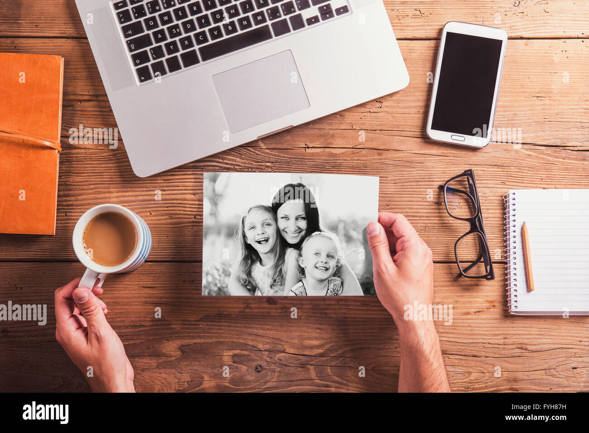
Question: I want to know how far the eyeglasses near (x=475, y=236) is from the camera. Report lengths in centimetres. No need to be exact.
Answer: Estimated at 62 cm.

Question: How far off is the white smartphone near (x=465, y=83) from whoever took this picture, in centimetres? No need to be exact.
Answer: It's roughly 61 cm from the lens.

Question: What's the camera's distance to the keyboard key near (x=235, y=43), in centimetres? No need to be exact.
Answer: Depth: 57 cm.

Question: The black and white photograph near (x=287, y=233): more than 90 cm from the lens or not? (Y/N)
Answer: N.

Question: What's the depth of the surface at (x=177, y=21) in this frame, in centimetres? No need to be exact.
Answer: It's about 57 cm away.

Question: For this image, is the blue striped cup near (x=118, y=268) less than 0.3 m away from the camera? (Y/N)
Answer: N.

